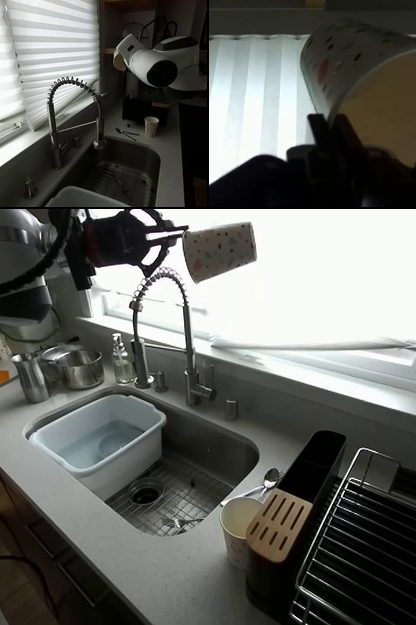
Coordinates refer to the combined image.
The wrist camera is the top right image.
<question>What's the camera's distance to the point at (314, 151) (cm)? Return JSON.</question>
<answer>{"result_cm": 13.1}</answer>
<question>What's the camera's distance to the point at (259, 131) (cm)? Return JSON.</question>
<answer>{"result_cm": 54.8}</answer>
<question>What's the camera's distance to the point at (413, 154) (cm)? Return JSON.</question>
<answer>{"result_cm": 21.9}</answer>
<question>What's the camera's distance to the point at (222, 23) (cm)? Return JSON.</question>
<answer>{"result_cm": 65.7}</answer>
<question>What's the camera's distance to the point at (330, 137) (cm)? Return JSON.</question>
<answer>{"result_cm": 14.4}</answer>
